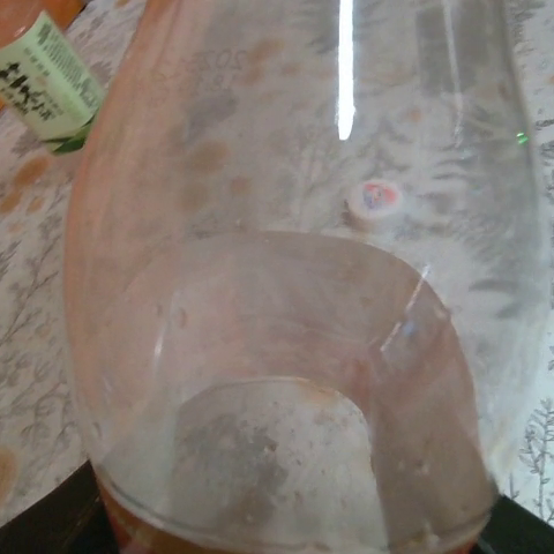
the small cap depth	27.5cm
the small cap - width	3.2cm
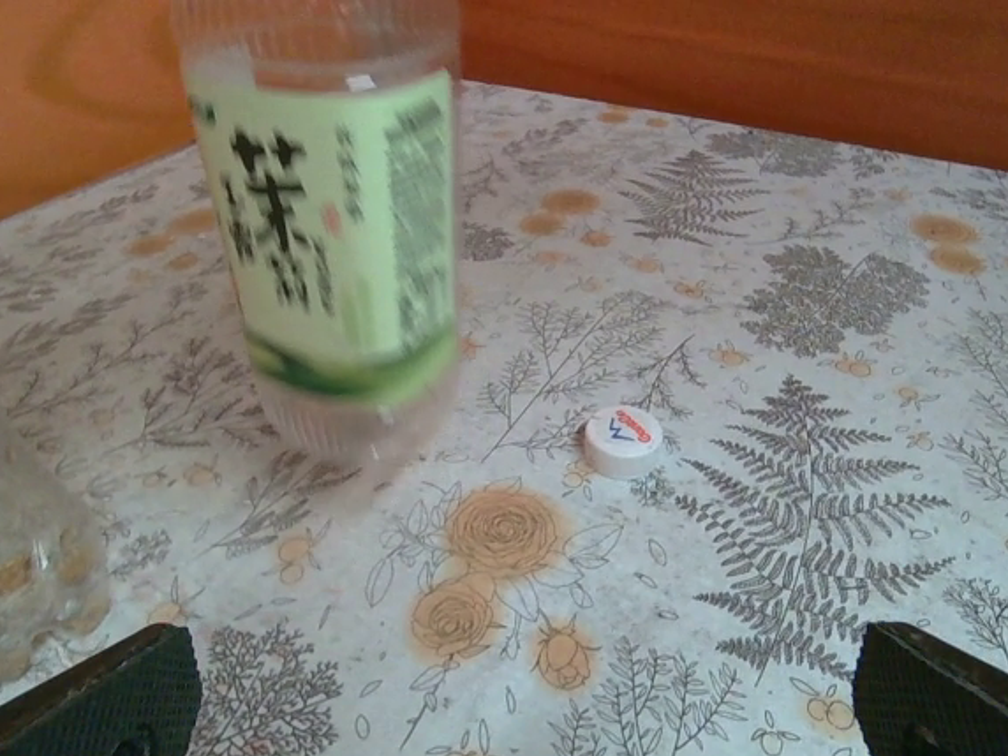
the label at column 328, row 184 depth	16.7cm
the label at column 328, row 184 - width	6.3cm
